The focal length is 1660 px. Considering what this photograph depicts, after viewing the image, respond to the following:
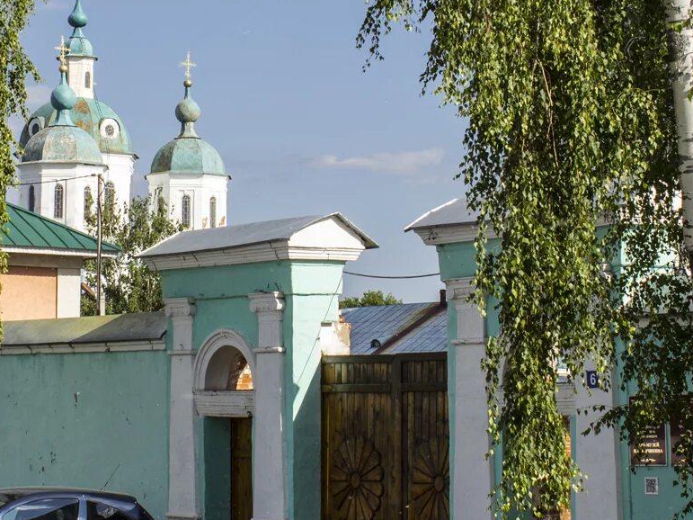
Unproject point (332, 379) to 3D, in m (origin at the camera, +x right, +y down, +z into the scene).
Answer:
(-0.17, 1.36, 19.05)

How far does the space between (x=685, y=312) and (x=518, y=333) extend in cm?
154

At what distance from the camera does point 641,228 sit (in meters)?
12.8

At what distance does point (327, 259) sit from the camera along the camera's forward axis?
62.5 feet

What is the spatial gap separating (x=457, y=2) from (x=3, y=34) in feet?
27.4

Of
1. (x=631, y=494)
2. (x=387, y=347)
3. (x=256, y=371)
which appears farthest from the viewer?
(x=387, y=347)

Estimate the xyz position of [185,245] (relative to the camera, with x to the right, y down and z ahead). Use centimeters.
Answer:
(-196, -18, 2014)

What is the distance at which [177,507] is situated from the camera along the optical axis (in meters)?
20.1

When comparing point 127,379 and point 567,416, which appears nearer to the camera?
point 567,416

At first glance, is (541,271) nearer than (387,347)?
Yes

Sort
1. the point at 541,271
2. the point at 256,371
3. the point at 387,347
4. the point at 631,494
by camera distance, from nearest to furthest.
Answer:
the point at 541,271 → the point at 631,494 → the point at 256,371 → the point at 387,347

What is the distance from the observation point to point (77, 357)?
21.9 m

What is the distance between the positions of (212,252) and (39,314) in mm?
20905

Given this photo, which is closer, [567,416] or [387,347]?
[567,416]

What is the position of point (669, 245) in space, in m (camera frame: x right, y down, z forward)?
(2.41, -0.12, 12.93)

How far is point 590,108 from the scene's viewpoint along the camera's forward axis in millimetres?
11594

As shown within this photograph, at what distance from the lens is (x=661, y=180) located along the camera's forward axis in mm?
12558

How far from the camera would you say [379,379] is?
60.8 ft

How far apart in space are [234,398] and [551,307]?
26.9 ft

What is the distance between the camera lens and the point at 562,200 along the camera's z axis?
38.9 feet

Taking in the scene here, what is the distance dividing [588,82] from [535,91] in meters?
0.36

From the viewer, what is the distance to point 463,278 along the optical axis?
55.6 ft

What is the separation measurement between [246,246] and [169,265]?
159 cm
